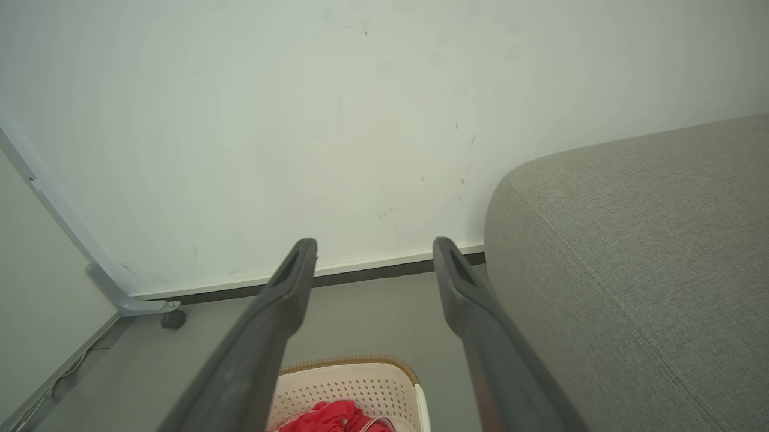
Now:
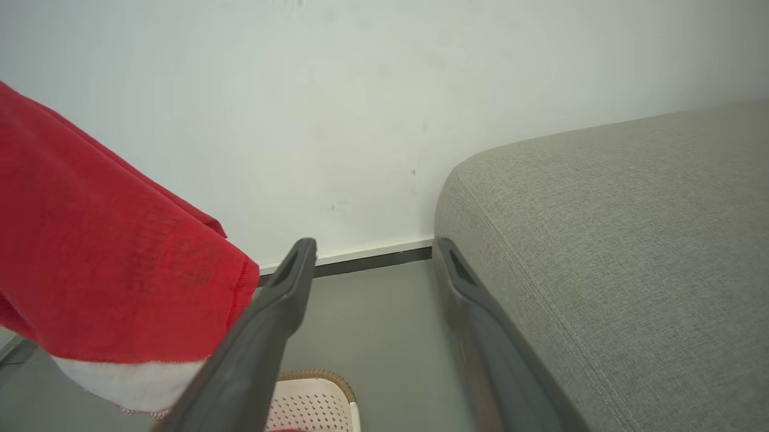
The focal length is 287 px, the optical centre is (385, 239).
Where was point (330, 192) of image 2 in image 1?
[386, 200]
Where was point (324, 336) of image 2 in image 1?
[379, 333]
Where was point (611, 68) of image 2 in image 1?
[657, 78]
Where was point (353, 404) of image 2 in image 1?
[417, 386]
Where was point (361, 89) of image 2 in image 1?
[418, 107]
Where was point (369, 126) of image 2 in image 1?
[423, 140]
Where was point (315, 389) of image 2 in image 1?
[378, 373]
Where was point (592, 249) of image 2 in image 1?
[642, 241]
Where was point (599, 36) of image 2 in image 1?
[644, 50]
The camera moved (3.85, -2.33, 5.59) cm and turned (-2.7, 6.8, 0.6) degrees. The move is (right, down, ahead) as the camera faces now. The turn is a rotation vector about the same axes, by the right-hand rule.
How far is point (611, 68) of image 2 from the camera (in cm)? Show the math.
Same point in image 1: (657, 78)
Lens distortion: too large to triangulate
Depth ≈ 52.7 cm
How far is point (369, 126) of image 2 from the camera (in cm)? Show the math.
Same point in image 1: (423, 140)
Lens distortion: small
Without the rotation = (423, 140) rotated by (2.7, -6.8, -0.6) degrees = (388, 125)
Disparity in x = 388 - 369 = 19 px
Pixels from centre = 388 - 385 = 3 px
Depth = (focal length · move right - pixels from centre · move ahead) / disparity = (287 · 3.85 - 3 · 5.59) / 19 = (1104.95 - 16.77) / 19 = 1088.18 / 19 = 57.3 cm
